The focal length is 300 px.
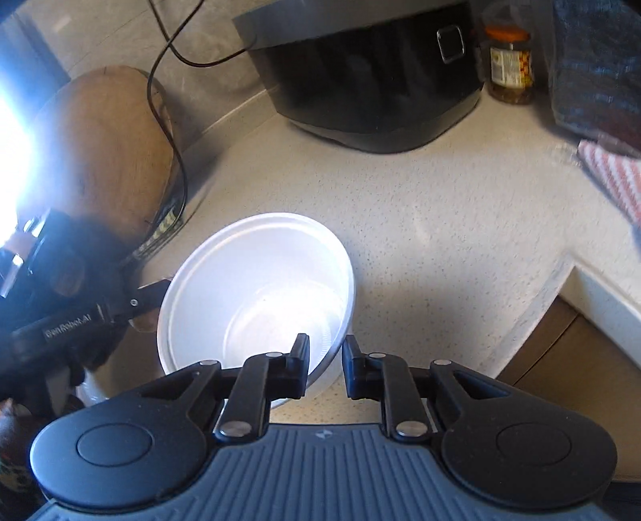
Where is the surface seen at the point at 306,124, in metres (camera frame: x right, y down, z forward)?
(-0.026, -0.212, 0.392)

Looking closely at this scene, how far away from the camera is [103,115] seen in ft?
1.03

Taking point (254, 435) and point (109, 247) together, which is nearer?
point (254, 435)

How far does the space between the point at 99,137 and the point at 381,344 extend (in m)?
0.48

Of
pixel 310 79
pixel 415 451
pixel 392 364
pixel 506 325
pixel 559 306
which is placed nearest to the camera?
pixel 415 451

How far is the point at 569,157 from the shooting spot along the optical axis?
23.6cm

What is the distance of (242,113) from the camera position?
0.52 metres

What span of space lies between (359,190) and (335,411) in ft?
0.75

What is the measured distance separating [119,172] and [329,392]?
429mm

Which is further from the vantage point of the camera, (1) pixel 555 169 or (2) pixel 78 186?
(2) pixel 78 186

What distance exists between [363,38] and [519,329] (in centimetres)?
28.9

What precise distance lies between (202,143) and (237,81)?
142 mm

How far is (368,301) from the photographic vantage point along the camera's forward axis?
242 mm

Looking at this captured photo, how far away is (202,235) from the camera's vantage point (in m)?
0.39

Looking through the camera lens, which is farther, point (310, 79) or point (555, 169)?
point (310, 79)

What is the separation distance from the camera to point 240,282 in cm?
20.3

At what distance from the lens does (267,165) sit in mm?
432

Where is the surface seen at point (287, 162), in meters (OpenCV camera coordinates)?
(-0.054, -0.159, 0.414)

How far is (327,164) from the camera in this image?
0.37 m

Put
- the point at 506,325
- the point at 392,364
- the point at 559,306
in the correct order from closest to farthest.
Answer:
1. the point at 392,364
2. the point at 506,325
3. the point at 559,306

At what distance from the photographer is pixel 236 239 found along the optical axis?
19.6 cm

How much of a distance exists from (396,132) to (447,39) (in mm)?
129

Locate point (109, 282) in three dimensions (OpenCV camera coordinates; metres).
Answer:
(-0.285, 0.014, 0.322)
